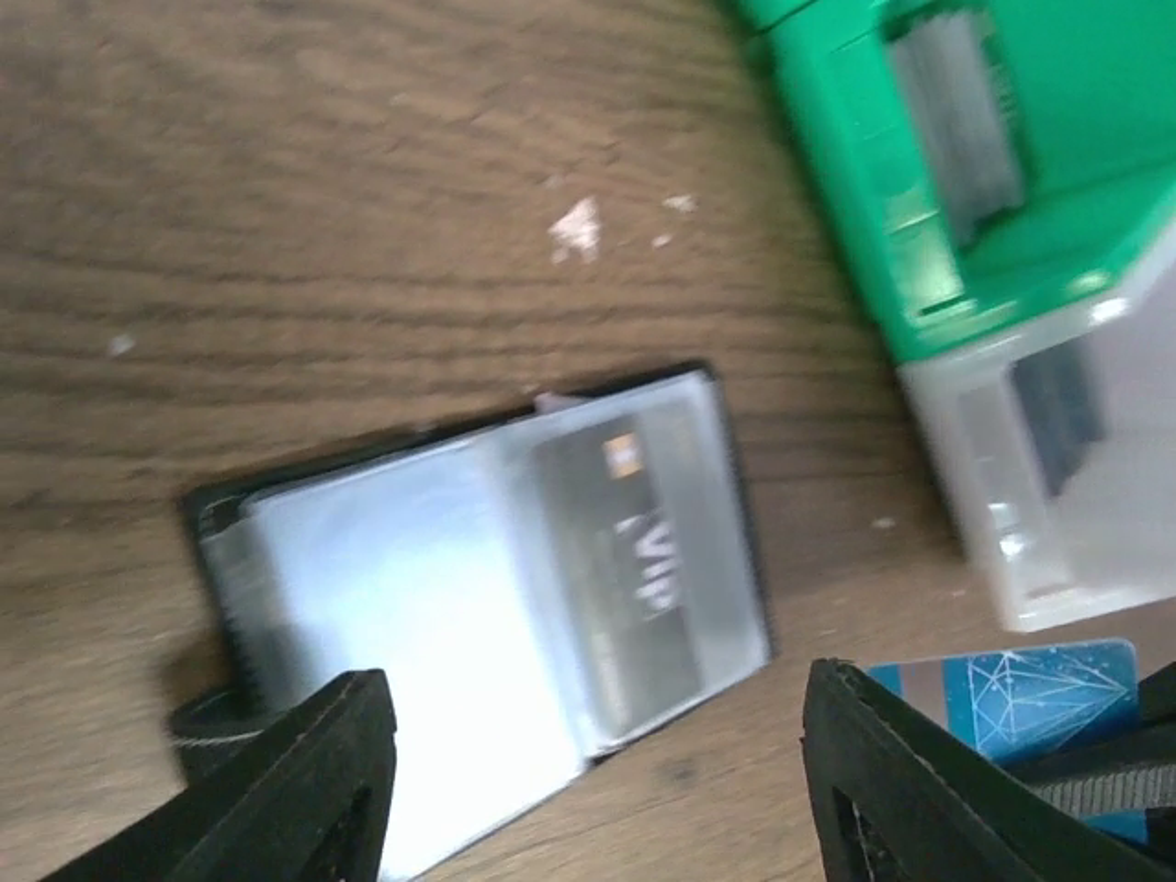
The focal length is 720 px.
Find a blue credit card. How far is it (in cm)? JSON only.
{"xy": [1015, 706], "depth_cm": 15.1}
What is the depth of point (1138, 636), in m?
0.402
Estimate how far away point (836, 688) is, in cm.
8.4
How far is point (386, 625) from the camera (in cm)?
16.8
